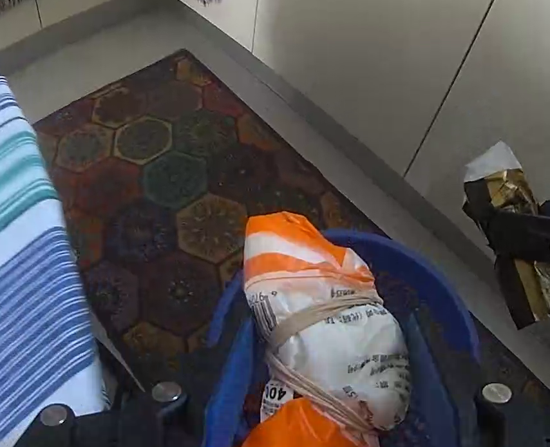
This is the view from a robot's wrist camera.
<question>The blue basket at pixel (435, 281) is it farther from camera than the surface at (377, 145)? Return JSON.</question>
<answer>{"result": false}</answer>
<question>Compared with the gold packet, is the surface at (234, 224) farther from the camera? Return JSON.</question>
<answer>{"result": true}</answer>
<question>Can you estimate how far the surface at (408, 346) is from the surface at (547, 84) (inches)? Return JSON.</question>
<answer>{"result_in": 16}</answer>
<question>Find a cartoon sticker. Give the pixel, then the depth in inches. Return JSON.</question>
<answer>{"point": null, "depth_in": null}</answer>
